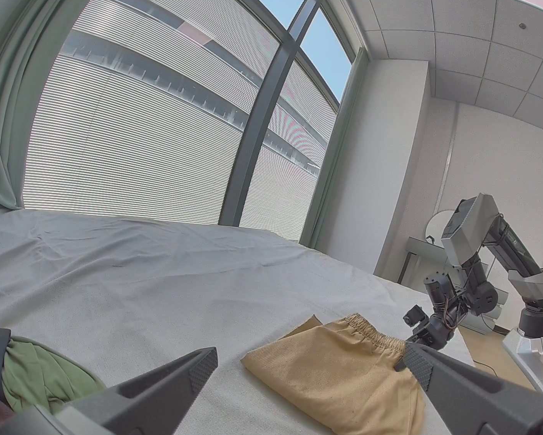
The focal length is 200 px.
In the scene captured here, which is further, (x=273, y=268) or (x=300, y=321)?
(x=273, y=268)

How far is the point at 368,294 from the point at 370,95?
241.6 centimetres

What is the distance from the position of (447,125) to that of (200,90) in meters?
3.052

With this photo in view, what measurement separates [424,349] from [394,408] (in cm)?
22.2

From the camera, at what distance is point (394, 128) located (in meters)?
1.896

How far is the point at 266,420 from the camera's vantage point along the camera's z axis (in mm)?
162

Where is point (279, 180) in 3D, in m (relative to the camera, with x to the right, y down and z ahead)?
(0.071, -0.341, 1.844)

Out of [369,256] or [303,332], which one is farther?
[369,256]

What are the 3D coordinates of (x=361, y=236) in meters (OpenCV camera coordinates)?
(0.952, 0.184, 1.994)

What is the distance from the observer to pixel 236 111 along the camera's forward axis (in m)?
1.434

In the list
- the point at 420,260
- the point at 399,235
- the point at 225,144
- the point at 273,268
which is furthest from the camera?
the point at 399,235

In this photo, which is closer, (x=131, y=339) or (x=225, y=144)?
(x=131, y=339)

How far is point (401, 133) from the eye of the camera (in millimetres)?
1848

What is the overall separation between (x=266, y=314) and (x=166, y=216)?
1.068 metres

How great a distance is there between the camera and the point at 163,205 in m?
1.197

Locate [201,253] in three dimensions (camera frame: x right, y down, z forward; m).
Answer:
(-0.250, 0.123, 0.696)

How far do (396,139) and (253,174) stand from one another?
160.4 cm

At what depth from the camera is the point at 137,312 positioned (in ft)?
0.965

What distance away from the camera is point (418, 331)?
268mm

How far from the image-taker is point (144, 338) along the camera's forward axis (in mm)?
243

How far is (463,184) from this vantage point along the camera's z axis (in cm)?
189.5

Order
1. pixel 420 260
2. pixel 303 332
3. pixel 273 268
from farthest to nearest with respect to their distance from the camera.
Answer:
pixel 420 260, pixel 273 268, pixel 303 332

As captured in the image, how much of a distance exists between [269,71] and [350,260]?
1971mm
